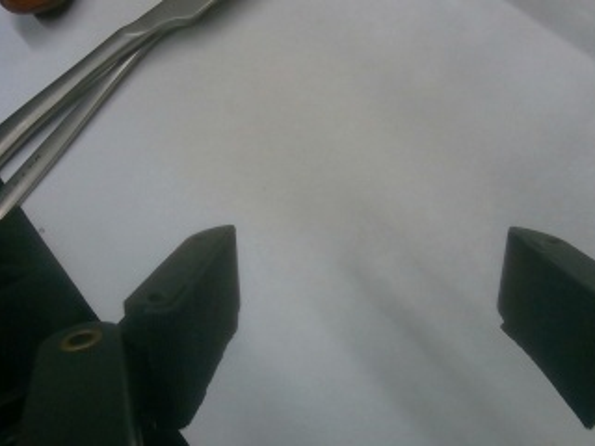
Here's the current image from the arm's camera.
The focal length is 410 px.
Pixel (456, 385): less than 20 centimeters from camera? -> yes
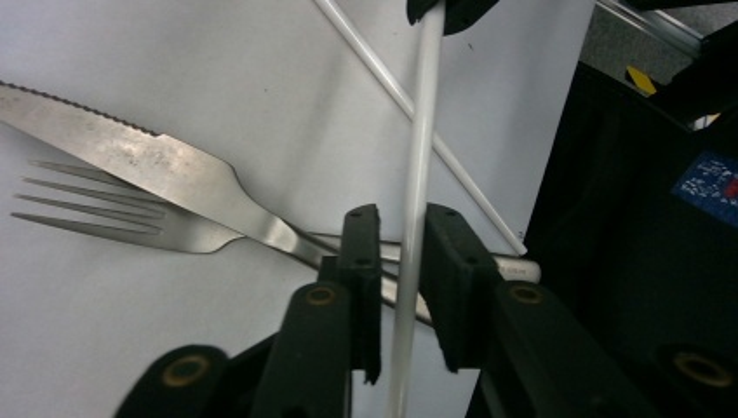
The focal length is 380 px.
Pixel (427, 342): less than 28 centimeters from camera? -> yes
